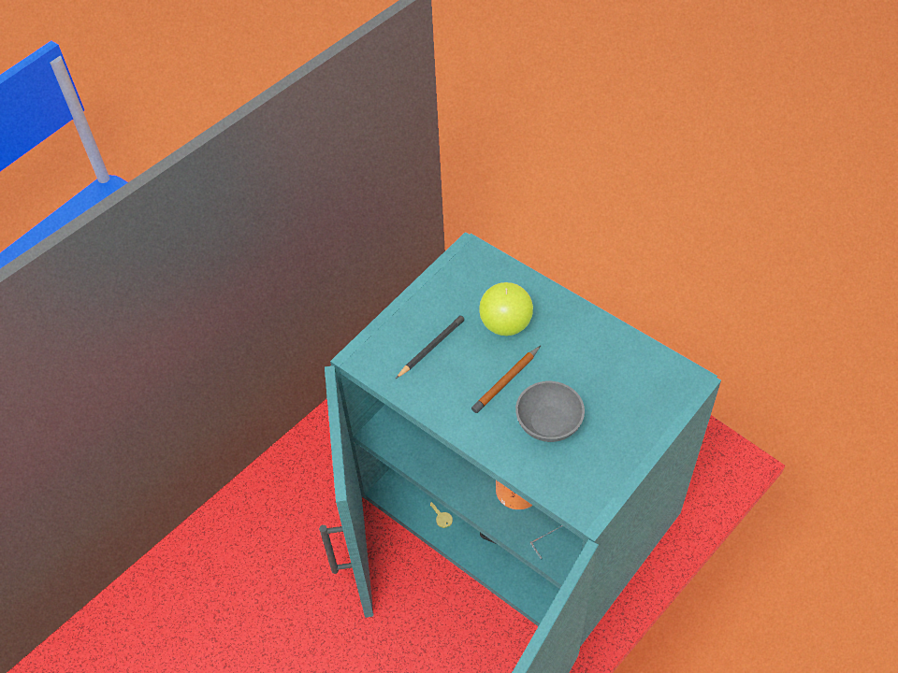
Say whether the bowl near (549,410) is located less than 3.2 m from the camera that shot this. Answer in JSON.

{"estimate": true}

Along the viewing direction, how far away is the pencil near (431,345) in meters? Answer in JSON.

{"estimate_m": 1.49}

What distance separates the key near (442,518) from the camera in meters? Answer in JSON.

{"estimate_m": 1.76}

